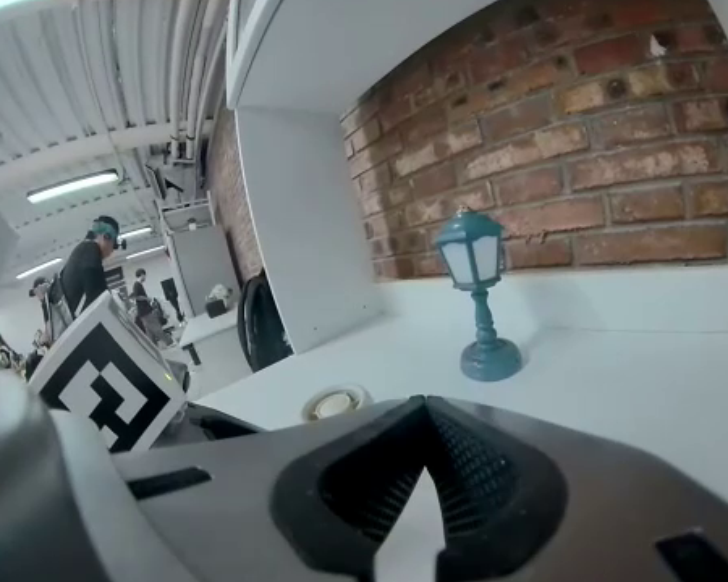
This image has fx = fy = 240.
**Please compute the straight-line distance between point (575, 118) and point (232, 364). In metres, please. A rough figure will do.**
Approximately 1.52 metres.

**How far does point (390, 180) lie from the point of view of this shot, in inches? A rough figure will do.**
The depth is 23 inches.

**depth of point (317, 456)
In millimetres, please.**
Close to 64 millimetres.

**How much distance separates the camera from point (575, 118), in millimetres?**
Close to 230 millimetres.

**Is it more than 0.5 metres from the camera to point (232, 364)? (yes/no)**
Yes.

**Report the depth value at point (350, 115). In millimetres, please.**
Its depth is about 620 millimetres.

